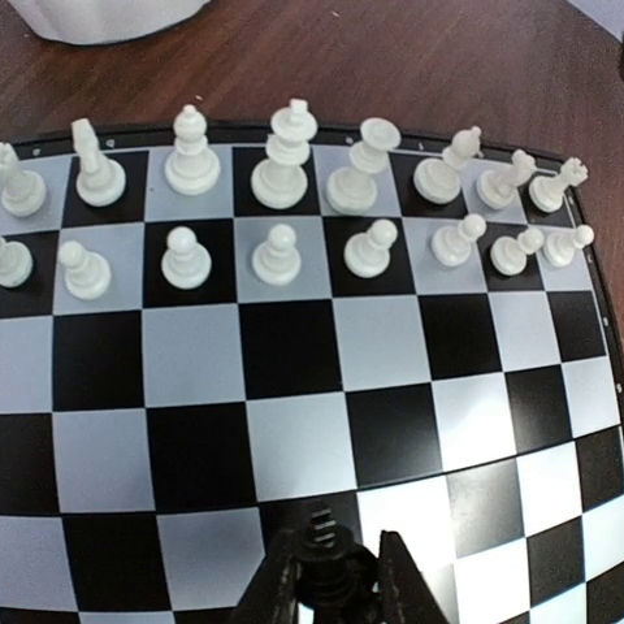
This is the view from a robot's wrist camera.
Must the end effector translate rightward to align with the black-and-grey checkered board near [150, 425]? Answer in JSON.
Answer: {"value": false}
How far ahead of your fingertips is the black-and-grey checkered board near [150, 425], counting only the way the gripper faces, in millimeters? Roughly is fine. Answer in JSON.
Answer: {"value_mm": 36}
